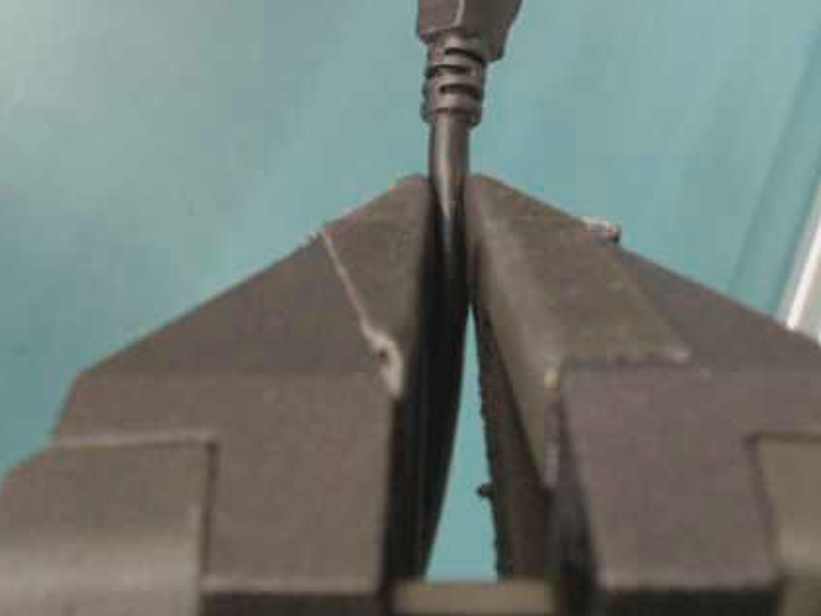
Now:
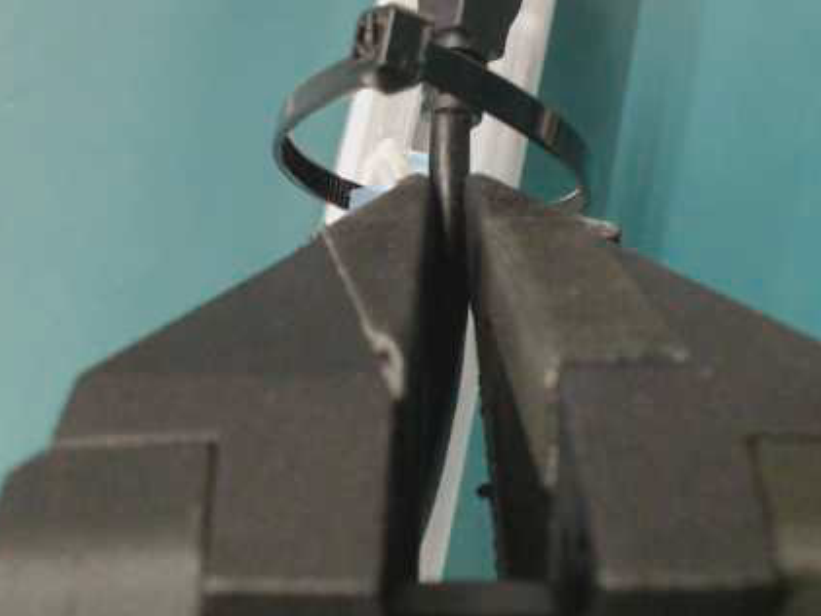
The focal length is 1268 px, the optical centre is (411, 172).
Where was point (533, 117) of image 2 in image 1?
moved
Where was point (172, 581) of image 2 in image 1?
on the gripper
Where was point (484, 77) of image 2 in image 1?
moved
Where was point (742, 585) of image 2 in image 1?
on the gripper
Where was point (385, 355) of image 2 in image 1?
on the gripper
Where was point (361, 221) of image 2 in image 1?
on the gripper
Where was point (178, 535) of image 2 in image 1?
on the gripper
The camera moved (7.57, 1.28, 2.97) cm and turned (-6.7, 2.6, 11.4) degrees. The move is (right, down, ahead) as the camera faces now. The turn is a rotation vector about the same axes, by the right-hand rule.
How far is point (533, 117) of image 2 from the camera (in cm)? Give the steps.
In image 1: it moved, so can't triangulate
Depth by eye ≈ 14.6 cm
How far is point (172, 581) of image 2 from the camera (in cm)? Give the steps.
In image 1: it moves with the camera, so can't triangulate
Depth by eye ≈ 7.8 cm
